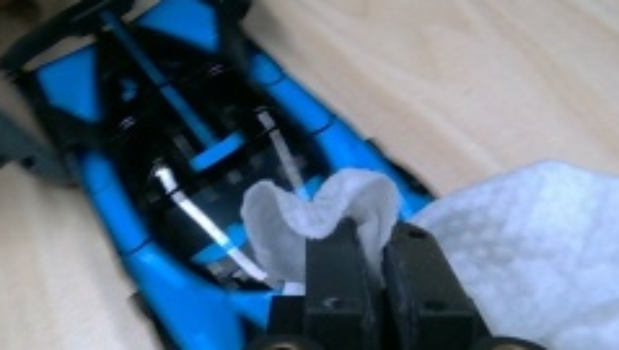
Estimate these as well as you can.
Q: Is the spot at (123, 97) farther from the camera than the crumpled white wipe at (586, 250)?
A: yes
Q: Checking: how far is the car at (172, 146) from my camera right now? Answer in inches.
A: 5.9 inches from the camera.
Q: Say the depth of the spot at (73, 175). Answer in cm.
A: That's 15.3 centimeters.
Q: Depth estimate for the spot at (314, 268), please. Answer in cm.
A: Maybe 8.4 centimeters.
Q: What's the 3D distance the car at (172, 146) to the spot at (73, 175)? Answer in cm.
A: It's about 2.9 centimeters.
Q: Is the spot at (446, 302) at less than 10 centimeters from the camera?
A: yes
